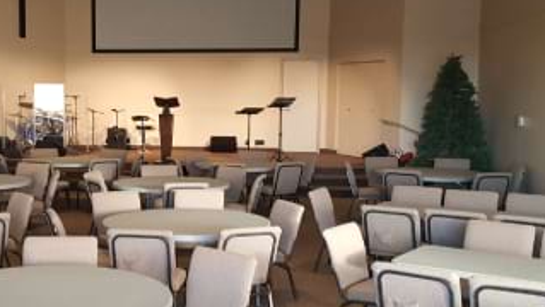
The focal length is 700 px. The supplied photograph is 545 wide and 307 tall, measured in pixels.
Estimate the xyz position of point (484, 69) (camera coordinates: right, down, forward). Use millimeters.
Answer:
(3509, -1421, 12269)

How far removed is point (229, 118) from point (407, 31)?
5504 millimetres

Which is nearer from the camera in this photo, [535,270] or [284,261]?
[535,270]

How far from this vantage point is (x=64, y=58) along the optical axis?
1636cm

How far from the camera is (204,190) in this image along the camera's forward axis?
6.28 meters

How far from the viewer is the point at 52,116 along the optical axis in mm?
14732

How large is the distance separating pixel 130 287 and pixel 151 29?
43.7 feet

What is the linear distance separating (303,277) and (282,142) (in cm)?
964

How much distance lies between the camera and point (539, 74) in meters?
9.69

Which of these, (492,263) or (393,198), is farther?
(393,198)

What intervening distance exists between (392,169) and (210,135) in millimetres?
8687

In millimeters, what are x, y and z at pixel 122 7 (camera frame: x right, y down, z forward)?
(-3520, -3425, 16119)

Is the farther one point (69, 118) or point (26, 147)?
point (69, 118)

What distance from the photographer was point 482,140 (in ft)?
37.7

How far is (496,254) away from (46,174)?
529cm

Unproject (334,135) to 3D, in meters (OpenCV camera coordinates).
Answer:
(1.36, -0.41, 16.12)

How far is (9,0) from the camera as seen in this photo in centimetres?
1409

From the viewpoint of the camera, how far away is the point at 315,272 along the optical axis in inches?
278

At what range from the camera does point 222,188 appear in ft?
22.2

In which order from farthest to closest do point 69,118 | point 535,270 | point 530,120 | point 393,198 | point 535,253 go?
point 69,118 → point 530,120 → point 393,198 → point 535,253 → point 535,270

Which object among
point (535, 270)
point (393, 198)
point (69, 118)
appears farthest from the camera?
point (69, 118)

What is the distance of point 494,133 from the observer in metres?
11.7

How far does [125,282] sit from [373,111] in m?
11.5
